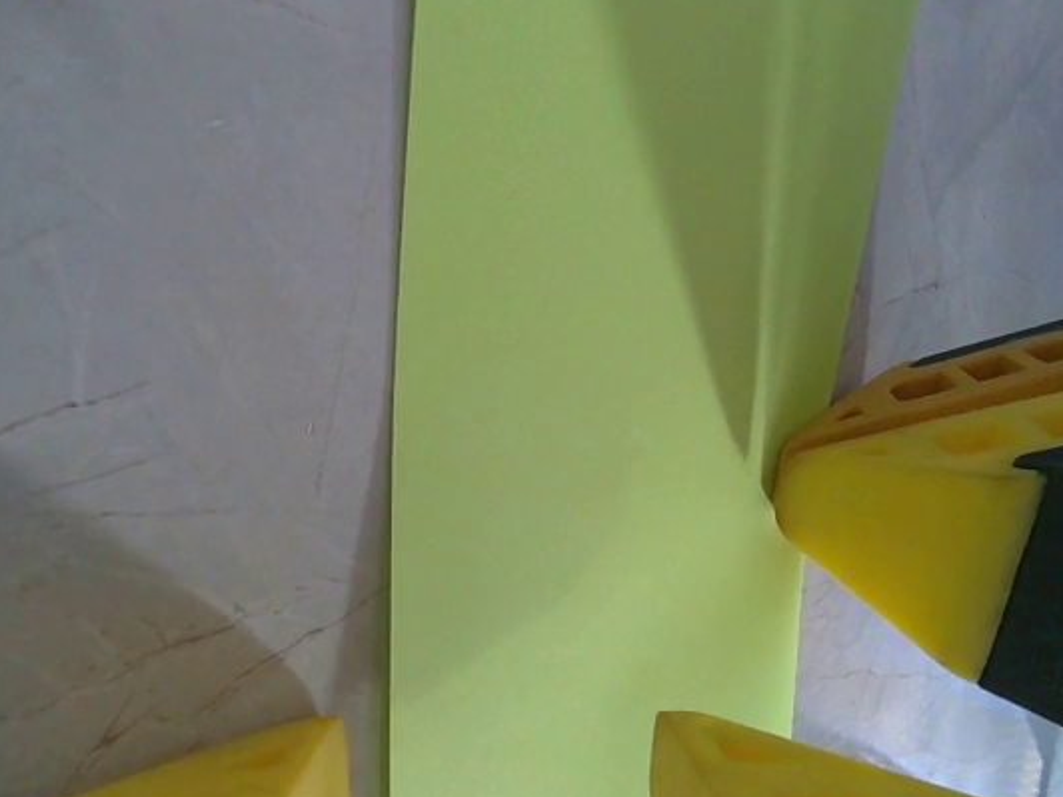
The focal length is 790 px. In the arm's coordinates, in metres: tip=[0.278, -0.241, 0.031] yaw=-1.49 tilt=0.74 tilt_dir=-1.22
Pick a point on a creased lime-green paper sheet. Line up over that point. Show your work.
Creased lime-green paper sheet: at (644, 164)
Spot straight below the gripper: (434, 709)
Gap right in the image ≈ 0.034 m
Gap up in the image ≈ 0.069 m
Image right, in the arm's axes = (cos(yaw), sin(yaw)) = (cos(-1.49), sin(-1.49)) = (0.081, -0.997)
Image up, in the arm's axes = (-sin(yaw), cos(yaw)) = (0.997, 0.081)
Move = gap right × image right + gap up × image up = 0.034 × (0.081, -0.997) + 0.069 × (0.997, 0.081) = (0.072, -0.028) m
New position = tip + move = (0.278, -0.241) + (0.072, -0.028) = (0.350, -0.269) m
Distance to move = √(0.072² + (-0.028)²) = 0.077 m
Lined up to begin with (within 0.02 m)? 0.077 ≥ 0.02, so no
